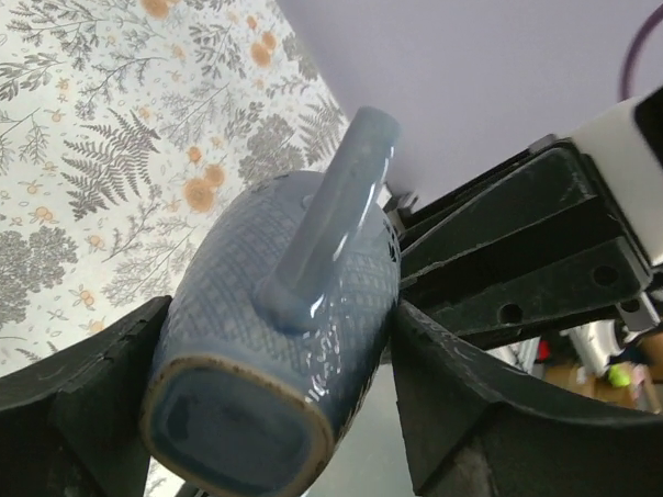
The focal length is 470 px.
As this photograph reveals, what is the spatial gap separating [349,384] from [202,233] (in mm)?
521

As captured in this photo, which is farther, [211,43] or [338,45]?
[338,45]

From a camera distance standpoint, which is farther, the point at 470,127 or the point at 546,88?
the point at 470,127

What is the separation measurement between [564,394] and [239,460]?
0.212 ft

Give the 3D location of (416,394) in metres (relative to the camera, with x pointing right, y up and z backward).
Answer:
(0.020, -0.035, -0.115)

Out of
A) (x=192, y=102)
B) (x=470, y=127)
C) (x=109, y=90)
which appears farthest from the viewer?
(x=470, y=127)

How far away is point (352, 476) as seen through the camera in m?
0.702

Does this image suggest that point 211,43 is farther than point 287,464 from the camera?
Yes

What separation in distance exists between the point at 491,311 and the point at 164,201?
0.470 metres

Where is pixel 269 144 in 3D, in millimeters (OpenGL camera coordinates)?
(-96, 159, -716)

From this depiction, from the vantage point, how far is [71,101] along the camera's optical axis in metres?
0.499

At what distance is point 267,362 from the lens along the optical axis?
9.5 centimetres

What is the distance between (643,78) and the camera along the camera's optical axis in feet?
2.330

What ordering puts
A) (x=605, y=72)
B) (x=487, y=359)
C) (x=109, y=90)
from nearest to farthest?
(x=487, y=359)
(x=109, y=90)
(x=605, y=72)

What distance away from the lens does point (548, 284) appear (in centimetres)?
17.8

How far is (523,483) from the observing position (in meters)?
0.066

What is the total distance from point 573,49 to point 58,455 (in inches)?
32.33

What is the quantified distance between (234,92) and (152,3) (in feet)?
0.517

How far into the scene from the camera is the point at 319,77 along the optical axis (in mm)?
843

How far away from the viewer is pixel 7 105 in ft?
1.470

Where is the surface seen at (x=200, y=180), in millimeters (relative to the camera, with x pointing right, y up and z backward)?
(-174, 90, -608)

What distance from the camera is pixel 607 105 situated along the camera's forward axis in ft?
2.442

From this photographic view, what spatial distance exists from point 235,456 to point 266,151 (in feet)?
2.107
